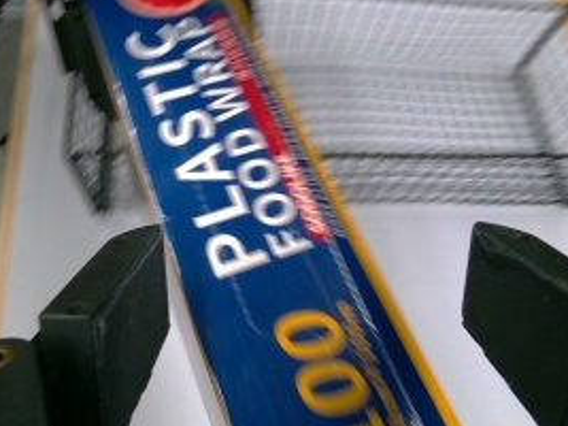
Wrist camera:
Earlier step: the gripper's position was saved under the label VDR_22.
Query: What's the distance to point [498, 209] from the camera position? No need to be exact. Spell it out.
Result: Thirty-seven centimetres.
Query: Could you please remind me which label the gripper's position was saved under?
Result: It was VDR_22.
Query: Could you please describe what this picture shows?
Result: A long printed carton lies at an angle between two black gripper fingers above a white surface, with a wire mesh basket behind it.
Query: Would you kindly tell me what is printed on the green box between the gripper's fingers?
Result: The box is actually blue with yellow edges, and it reads "Plastic Food Wrap" with "100" further down.
Query: So which is further, the basket at [462, 103] or point [496, 312]?
Result: The basket at [462, 103].
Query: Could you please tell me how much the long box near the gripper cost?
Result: I'm sorry, but I can't tell its price from the photo.
Query: Between point [62, 109] and point [301, 380], which is at greater depth?
Result: Point [62, 109].
